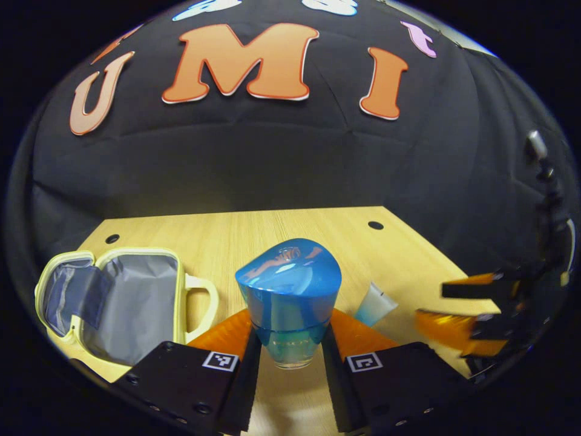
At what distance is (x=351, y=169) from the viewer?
600 millimetres

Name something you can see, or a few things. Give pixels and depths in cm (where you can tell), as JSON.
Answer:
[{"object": "open suitcase", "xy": [119, 302]}, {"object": "blue-capped bottle", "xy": [288, 297], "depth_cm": 7.1}]

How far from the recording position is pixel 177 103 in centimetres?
35.4

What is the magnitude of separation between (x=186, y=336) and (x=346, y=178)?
0.638 metres

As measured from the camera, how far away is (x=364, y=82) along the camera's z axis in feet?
1.382

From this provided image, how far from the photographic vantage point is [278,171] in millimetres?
554

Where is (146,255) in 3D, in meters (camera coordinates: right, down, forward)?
(-0.305, 0.089, 0.321)

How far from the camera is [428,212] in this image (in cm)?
81.7

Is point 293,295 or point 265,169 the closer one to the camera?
point 293,295

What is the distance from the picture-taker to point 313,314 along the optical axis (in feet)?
0.263

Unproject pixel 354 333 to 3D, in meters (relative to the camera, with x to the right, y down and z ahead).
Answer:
(0.038, 0.078, 0.091)

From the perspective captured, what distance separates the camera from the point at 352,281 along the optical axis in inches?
15.09

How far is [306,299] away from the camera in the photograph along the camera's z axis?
0.239ft

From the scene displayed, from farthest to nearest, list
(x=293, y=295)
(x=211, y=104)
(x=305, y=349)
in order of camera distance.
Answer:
1. (x=211, y=104)
2. (x=305, y=349)
3. (x=293, y=295)

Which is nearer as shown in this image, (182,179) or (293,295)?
(293,295)

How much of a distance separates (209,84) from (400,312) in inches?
29.24

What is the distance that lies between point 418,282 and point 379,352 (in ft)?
1.380

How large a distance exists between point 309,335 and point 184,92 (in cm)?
58.2
